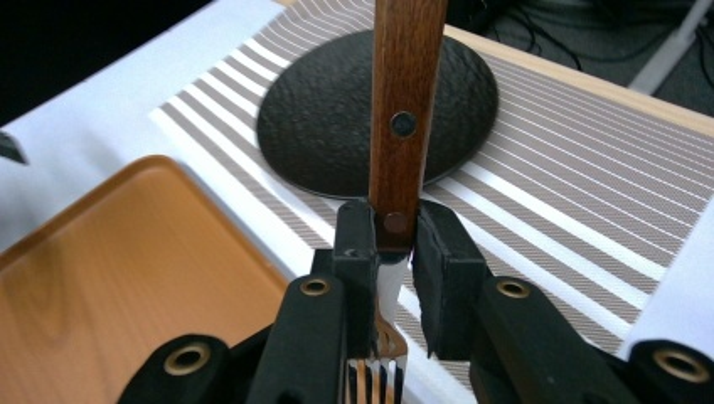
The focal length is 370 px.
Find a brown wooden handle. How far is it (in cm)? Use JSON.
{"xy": [408, 19], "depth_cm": 7.1}
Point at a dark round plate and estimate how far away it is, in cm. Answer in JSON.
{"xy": [315, 108], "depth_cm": 34.3}
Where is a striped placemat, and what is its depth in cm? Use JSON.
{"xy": [578, 196], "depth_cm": 26.1}
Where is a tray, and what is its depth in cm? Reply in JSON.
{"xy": [140, 271], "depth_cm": 28.3}
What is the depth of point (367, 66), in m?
0.362
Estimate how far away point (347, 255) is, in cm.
7.5
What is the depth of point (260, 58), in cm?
41.9
